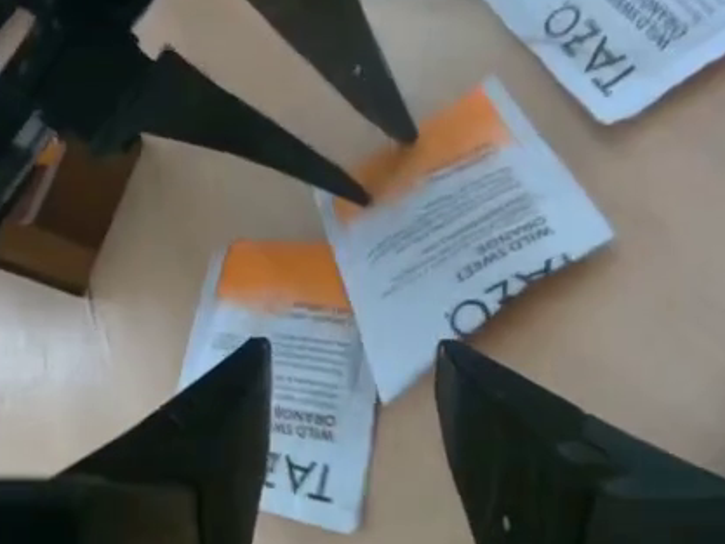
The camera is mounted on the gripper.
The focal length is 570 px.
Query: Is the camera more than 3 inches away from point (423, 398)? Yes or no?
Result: yes
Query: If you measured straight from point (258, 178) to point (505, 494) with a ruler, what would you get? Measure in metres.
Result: 0.155 metres
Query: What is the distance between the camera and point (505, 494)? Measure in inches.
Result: Approximately 3.2 inches.
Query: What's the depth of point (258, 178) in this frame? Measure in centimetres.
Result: That's 20.8 centimetres.
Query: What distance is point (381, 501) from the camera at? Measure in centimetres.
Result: The depth is 14.7 centimetres.
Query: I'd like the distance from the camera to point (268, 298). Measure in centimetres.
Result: That's 17.8 centimetres.
